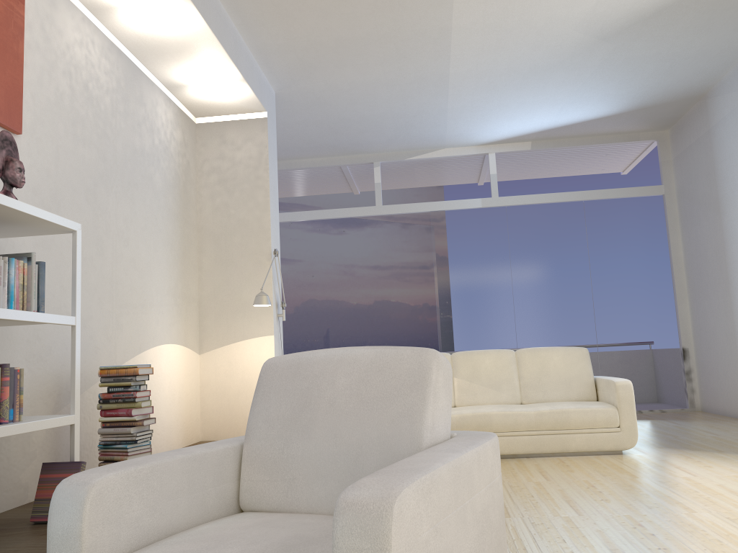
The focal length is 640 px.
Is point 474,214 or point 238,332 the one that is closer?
point 238,332

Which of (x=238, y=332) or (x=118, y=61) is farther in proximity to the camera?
(x=238, y=332)

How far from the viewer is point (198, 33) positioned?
15.3 feet

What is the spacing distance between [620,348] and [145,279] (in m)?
5.87

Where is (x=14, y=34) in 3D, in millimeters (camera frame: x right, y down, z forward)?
(-1894, -1297, 3418)

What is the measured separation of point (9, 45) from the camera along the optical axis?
3.37 metres

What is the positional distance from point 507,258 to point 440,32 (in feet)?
11.8

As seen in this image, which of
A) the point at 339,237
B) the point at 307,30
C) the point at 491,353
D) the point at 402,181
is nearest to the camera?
the point at 307,30

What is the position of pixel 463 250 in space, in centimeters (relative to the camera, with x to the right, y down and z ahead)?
(124, -35, 840)

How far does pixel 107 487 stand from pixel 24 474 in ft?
7.19

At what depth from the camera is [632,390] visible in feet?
16.3

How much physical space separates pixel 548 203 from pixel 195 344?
4.94 metres

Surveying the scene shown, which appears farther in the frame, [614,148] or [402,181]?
[402,181]

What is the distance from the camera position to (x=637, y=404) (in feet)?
26.1

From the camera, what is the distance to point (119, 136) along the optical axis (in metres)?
4.61

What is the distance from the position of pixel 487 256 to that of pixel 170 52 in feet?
15.9

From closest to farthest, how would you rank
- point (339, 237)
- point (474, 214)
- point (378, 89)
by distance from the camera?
point (378, 89)
point (474, 214)
point (339, 237)

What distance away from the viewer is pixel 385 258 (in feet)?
48.2

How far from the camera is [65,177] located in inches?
153

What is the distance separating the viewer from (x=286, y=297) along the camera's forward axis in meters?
13.1

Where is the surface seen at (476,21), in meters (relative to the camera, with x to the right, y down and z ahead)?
(0.90, -2.13, 5.36)

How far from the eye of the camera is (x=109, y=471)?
1.59 m

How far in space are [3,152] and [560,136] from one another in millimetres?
6914
